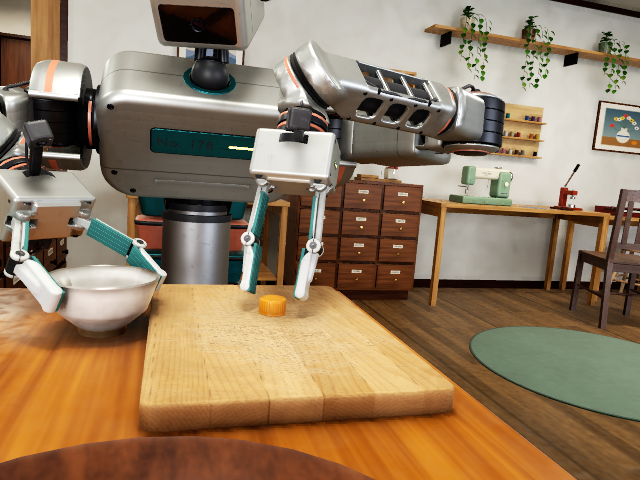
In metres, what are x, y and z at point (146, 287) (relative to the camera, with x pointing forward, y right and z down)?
(0.535, -0.179, 0.049)

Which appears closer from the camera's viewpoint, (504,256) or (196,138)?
(196,138)

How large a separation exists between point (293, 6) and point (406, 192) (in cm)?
152.6

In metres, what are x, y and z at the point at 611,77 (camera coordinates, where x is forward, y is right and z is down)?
(4.461, 2.506, -1.397)

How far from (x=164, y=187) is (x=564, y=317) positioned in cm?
333.1

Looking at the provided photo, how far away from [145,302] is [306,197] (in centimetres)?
288.4

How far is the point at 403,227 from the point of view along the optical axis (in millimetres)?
3636

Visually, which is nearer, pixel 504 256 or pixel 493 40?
pixel 493 40

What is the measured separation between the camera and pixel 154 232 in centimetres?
137.7

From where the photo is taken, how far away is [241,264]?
1.459 m

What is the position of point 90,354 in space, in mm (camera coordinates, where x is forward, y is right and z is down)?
(494, -219, 109)

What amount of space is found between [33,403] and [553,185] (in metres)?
4.680

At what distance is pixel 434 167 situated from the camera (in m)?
4.129

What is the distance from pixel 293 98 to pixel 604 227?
400.9 cm

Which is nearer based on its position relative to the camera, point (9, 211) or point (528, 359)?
point (9, 211)

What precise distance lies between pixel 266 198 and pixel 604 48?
459.0 cm

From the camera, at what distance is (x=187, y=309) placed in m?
0.589

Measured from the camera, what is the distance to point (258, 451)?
26.0cm

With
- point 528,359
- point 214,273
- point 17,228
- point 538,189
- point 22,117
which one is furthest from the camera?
point 538,189

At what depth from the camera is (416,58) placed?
12.952 feet

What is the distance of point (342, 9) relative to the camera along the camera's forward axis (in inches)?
147.10

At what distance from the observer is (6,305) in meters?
0.624

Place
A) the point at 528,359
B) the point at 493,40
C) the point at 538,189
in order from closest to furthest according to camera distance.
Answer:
the point at 528,359 < the point at 493,40 < the point at 538,189
